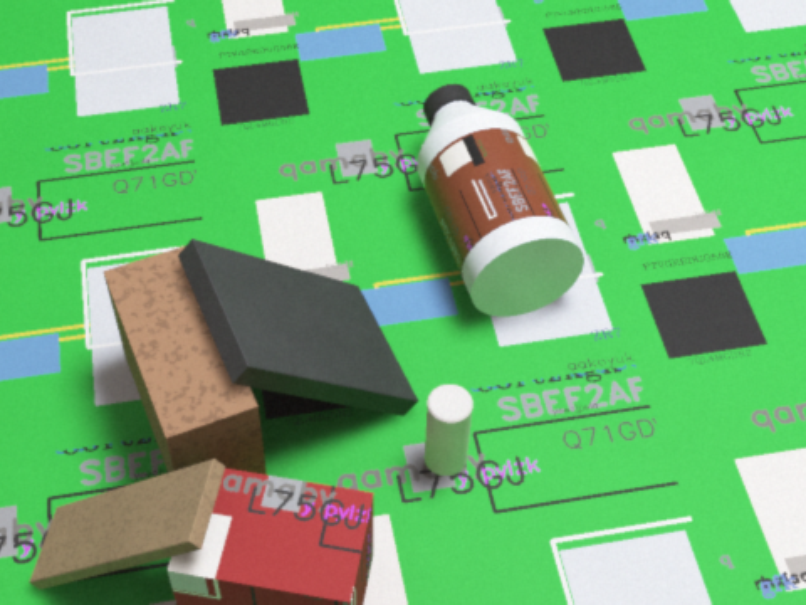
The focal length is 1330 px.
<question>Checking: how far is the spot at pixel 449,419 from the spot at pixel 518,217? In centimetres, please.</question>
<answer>12.3</answer>
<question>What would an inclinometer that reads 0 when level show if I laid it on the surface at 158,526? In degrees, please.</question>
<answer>40</answer>
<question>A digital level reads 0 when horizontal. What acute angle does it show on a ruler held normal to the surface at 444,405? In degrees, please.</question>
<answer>90</answer>
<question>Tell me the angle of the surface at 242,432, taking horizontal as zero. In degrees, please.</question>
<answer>90</answer>
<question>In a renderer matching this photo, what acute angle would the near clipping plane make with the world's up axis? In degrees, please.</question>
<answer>53</answer>
